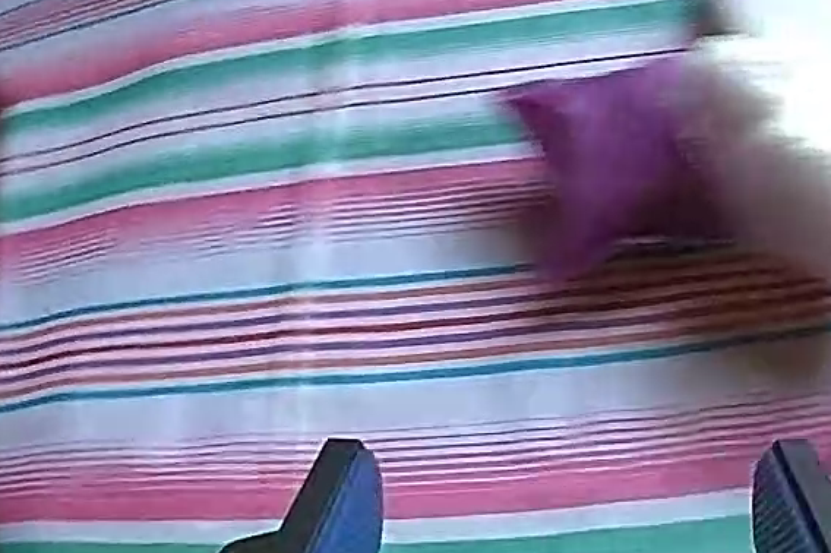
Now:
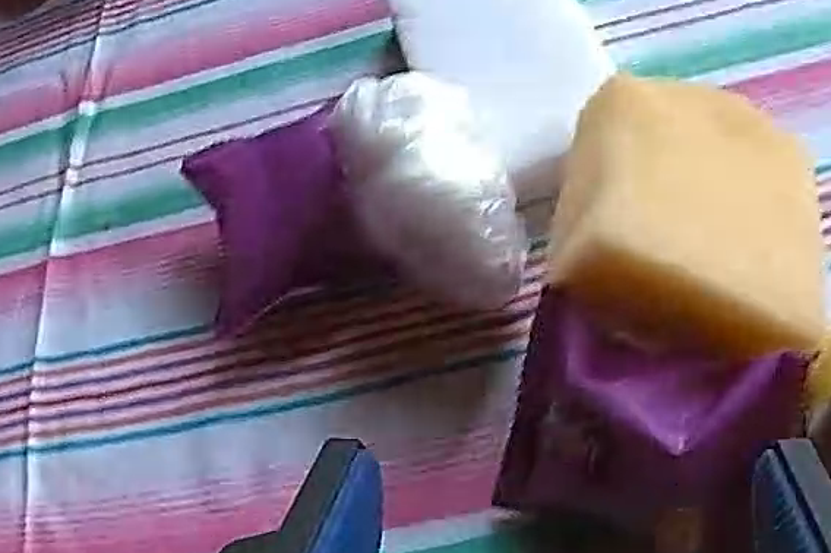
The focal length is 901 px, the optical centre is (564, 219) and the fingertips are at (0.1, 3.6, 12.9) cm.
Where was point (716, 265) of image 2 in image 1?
out of view
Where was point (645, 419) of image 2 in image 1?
out of view
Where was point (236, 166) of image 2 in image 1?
[565, 105]
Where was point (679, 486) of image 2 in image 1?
out of view
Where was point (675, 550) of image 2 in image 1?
out of view
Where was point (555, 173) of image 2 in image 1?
out of view
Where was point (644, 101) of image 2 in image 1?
out of view
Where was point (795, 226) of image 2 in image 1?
out of view
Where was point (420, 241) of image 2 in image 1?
[779, 202]
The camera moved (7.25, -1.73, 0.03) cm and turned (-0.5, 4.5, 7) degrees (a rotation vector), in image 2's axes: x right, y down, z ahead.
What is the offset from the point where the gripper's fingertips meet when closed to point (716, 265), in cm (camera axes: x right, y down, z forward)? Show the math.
Match in image 1: out of view, so can't triangulate
Estimated depth ≈ 18.6 cm
Right of the camera = (x − centre x) × depth ÷ focal length = (716 − 564) × 18.6 ÷ 901 = 3.1 cm
Down from the camera = (y − centre y) × depth ÷ focal length = (265 − 219) × 18.6 ÷ 901 = 0.9 cm
Offset = (right, down, depth) − fingertips = (3.1, 0.9, 18.6) − (0.1, 3.6, 12.9) = (3.0, -2.7, 5.7) cm
If I closed now, would that point be between the fingertips? no
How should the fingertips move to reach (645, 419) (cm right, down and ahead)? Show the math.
Match in image 1: out of view, so can't triangulate
Estimated depth ≈ 17.5 cm
Right of the camera = (x − centre x) × depth ÷ focal length = (645 − 564) × 17.5 ÷ 901 = 1.6 cm
Down from the camera = (y − centre y) × depth ÷ focal length = (419 − 219) × 17.5 ÷ 901 = 3.9 cm
Offset = (right, down, depth) − fingertips = (1.6, 3.9, 17.5) − (0.1, 3.6, 12.9) = (1.5, 0.3, 4.6) cm
If I closed now, would that point be between the fingertips? no
